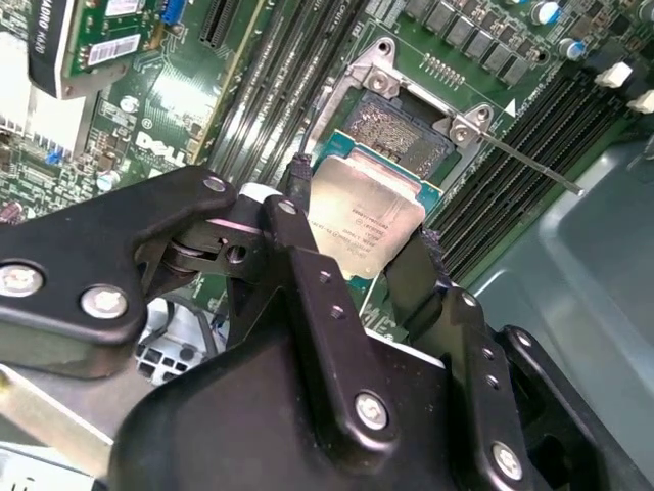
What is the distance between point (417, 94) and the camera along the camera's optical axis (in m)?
0.180

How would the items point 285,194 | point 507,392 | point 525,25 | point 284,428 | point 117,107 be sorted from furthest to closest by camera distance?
point 117,107 > point 525,25 > point 285,194 > point 507,392 > point 284,428

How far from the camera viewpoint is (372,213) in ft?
0.472

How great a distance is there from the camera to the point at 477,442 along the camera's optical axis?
0.220 ft

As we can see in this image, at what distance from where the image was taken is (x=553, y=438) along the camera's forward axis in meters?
0.092

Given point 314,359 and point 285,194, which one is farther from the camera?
point 285,194

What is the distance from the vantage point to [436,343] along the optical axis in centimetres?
10.7

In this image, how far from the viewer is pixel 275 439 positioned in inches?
2.26

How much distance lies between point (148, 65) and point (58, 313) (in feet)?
0.542

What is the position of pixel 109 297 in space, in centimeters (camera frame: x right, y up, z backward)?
(-3.3, -0.8, -6.2)

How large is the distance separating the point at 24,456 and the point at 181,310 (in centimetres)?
11.5

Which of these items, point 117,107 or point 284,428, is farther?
point 117,107

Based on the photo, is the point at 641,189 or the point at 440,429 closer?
the point at 440,429

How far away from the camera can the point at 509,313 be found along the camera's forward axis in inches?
8.24

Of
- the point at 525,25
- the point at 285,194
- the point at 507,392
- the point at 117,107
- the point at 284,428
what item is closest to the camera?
the point at 284,428

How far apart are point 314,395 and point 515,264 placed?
19.0 cm

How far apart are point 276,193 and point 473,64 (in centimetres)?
11.7

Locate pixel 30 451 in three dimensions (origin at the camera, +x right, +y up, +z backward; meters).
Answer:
(-0.163, -0.115, -0.221)

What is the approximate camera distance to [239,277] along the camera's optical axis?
0.108 metres

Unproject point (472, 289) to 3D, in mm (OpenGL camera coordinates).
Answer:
(88, -28, -241)

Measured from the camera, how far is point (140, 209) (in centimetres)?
8.3

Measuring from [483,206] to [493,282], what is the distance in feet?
0.160

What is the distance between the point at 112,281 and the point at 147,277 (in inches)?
0.96
